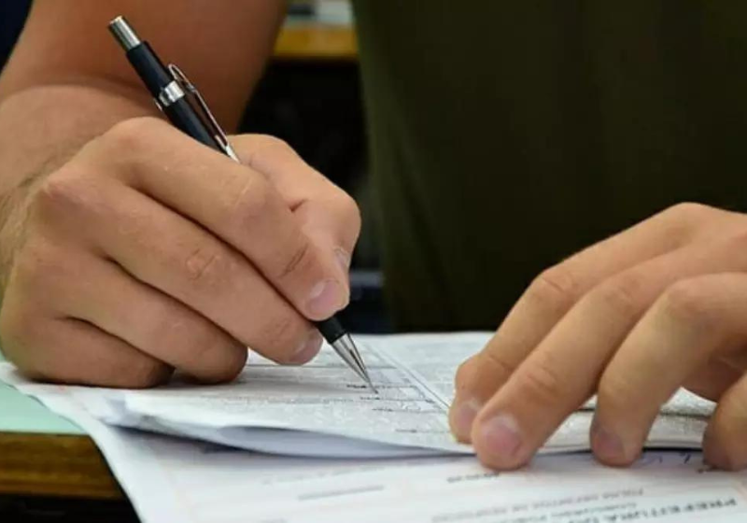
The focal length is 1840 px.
how long is the thing, the pen clip seen at (204, 110)
Tell me briefly.
Maybe 36 millimetres.
Length of the pen seen at (216, 139)? Tell me briefly.
Roughly 136 millimetres at its longest.
Compute the depth of the pen seen at (216, 139) in camera coordinates. Tell me briefly.
Depth: 556 millimetres.
